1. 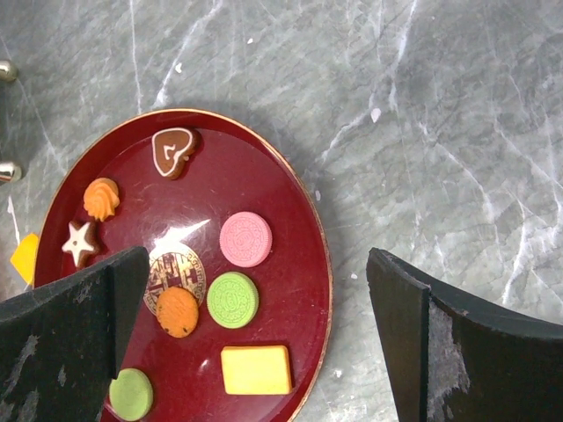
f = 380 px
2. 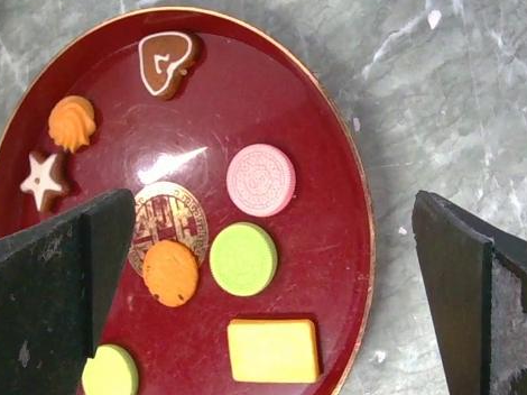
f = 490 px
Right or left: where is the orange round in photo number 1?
left
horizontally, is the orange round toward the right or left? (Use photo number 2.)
left
